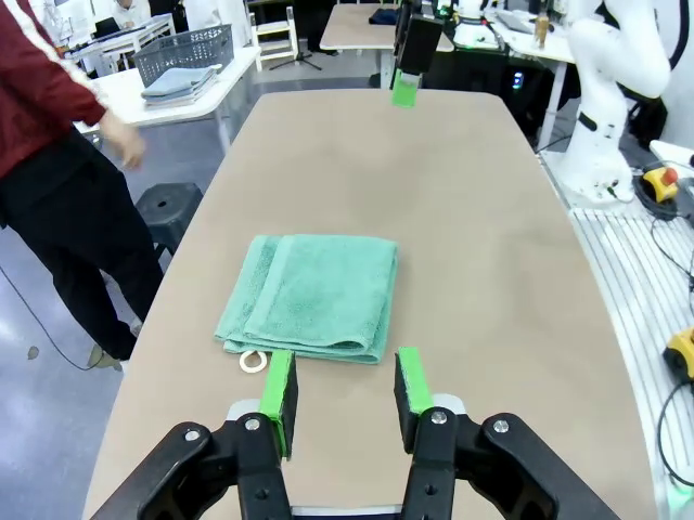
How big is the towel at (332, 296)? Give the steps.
True span: about 19.8 cm
Edge pixels: (234, 288), (391, 302)
Span in the image = sqrt((391 - 234)^2 + (302 - 288)^2) = 158 px
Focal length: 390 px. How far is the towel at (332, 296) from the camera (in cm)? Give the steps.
Depth = focal length * true span / span in the image = 390 * 19.8 / 158 = 48.9 cm
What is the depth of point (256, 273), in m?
0.505
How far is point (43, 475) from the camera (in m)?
1.036
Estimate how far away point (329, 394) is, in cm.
38.9
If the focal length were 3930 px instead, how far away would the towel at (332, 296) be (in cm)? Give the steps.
Depth = focal length * true span / span in the image = 3930 * 19.8 / 158 = 492.5 cm
